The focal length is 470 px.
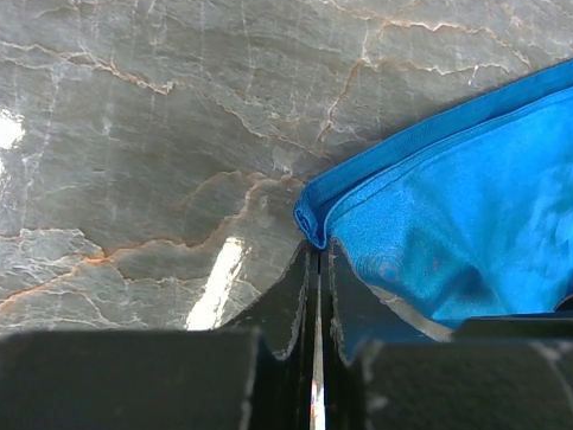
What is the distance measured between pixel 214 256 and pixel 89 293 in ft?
0.151

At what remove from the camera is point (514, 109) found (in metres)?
0.244

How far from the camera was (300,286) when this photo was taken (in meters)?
0.104

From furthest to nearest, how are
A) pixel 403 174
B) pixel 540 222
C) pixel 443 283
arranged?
pixel 540 222
pixel 443 283
pixel 403 174

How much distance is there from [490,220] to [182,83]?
0.177 m

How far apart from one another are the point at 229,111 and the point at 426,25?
0.363ft

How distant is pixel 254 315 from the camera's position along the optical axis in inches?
3.49

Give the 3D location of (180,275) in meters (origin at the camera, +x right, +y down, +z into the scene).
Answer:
(-0.041, 0.023, 0.186)

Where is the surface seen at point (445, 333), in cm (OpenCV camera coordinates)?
(8.5, 6.4, 24.6)

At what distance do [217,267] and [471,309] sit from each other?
14.6cm

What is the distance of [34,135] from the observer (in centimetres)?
16.1

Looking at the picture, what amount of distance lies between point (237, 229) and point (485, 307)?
15.4 centimetres

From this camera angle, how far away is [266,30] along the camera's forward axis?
188 mm

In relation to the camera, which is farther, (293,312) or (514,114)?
(514,114)

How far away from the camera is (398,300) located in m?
0.232

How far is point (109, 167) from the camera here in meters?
0.171

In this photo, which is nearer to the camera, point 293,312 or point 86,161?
point 293,312

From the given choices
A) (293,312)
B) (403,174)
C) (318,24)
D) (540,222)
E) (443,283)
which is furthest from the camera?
(540,222)

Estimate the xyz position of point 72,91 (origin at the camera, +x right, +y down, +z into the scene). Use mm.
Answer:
(-73, -43, 164)

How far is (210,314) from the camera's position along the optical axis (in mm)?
192

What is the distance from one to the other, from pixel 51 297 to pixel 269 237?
0.270ft

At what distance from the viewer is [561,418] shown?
0.030 metres

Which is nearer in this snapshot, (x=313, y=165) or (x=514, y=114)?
(x=313, y=165)
